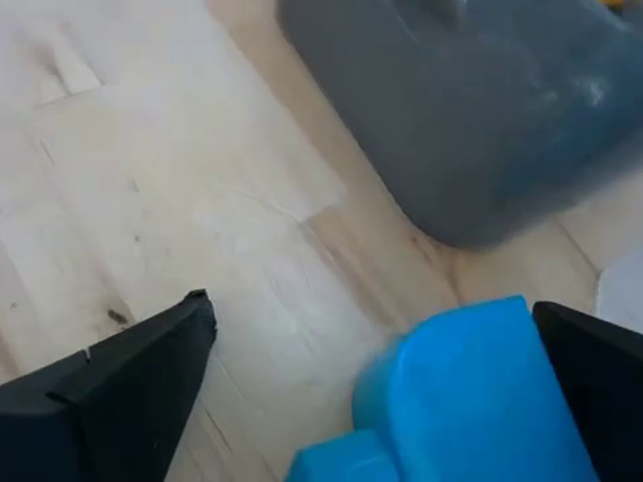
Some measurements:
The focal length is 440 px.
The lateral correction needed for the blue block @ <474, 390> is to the right.
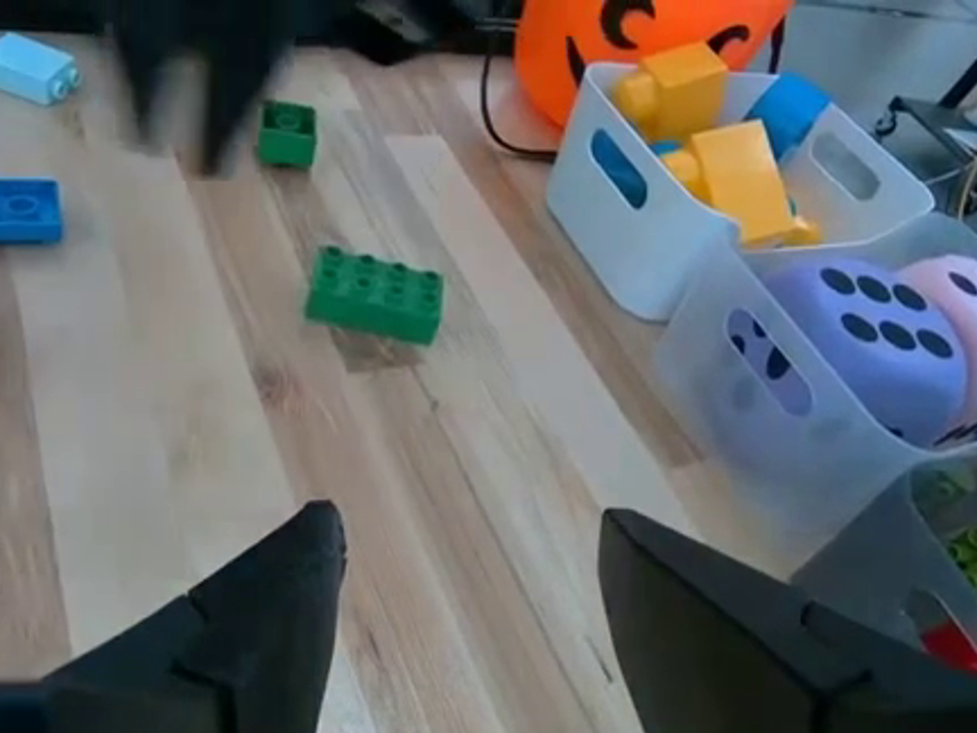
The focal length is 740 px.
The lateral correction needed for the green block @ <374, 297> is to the left.
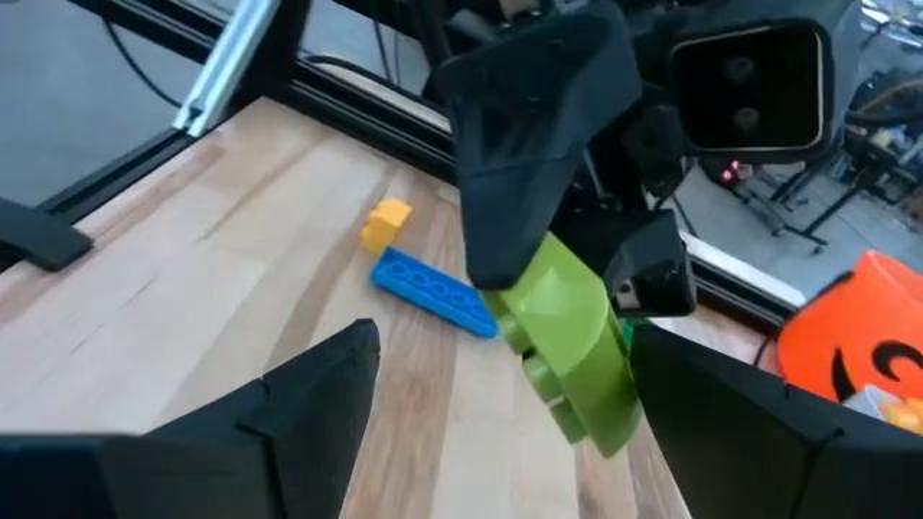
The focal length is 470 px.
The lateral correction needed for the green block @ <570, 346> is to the right.
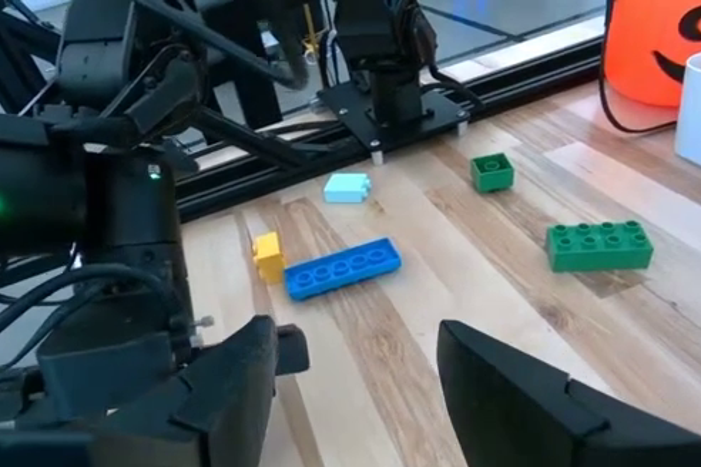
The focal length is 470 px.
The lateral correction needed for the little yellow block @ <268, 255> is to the left.
